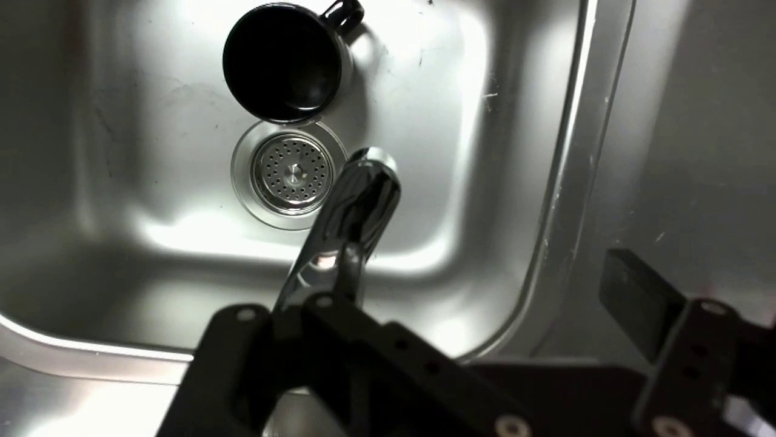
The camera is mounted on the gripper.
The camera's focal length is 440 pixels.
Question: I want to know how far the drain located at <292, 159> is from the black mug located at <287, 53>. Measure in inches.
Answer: 4.6 inches.

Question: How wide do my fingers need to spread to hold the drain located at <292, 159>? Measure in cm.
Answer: 8.3 centimeters.

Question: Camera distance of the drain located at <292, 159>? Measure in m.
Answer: 0.466 meters.

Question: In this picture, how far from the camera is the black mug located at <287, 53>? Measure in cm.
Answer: 38.2 centimeters.

